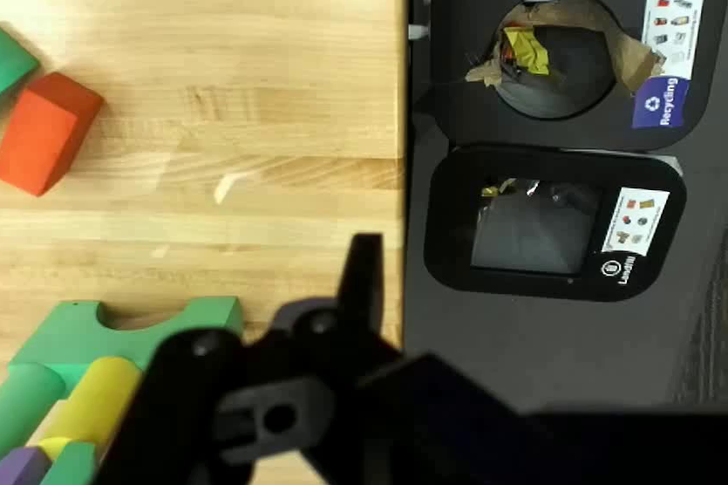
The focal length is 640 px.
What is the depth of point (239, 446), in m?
0.11
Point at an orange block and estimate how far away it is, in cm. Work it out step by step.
Position in the image: (56, 110)
Edges: (17, 186), (71, 79)
Size in the image = √((71 - 17)² + (186 - 79)²) = 120 px
True size ≈ 8.1 cm
Distance = focal length × true size / size in the image = 640 × 8.1 / 120 = 43.2 cm
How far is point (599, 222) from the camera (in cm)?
100.0
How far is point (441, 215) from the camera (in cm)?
105.5
